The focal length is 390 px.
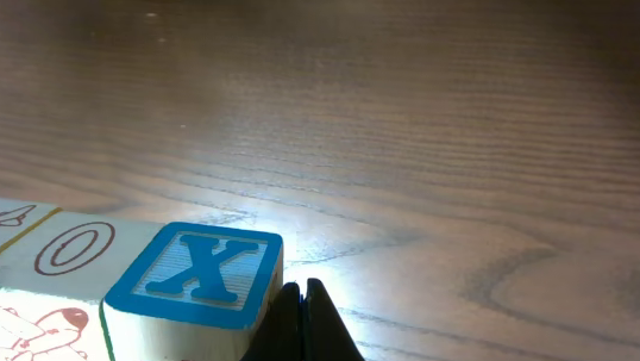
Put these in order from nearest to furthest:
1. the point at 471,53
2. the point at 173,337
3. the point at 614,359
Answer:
the point at 173,337
the point at 471,53
the point at 614,359

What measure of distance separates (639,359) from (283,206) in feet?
0.798

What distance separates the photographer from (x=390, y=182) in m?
0.251

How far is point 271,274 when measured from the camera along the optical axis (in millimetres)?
88

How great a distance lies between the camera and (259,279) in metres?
0.086

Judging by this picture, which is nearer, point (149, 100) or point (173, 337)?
point (173, 337)

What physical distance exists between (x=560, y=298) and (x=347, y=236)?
5.48 inches

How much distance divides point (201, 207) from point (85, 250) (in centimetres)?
16.9

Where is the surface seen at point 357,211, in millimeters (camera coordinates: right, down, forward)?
(24, 20, 255)

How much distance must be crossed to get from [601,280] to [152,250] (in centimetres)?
27.2

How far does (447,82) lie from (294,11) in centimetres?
10.5

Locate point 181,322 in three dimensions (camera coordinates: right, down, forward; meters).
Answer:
(-0.028, 0.028, 0.075)

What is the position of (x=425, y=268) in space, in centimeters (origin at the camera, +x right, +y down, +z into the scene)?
(6.8, 5.7, 25.8)

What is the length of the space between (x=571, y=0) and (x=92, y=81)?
30.6cm

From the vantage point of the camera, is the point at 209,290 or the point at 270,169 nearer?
the point at 209,290

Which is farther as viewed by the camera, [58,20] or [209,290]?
[58,20]

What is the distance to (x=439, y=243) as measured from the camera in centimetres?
25.5

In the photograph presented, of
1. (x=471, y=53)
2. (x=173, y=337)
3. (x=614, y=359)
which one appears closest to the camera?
(x=173, y=337)

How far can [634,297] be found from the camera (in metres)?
0.253

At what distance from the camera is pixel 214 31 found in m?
0.244

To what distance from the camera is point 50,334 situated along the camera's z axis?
0.282ft

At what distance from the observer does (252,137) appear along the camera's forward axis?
0.252 meters

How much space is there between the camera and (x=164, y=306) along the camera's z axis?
0.078 metres
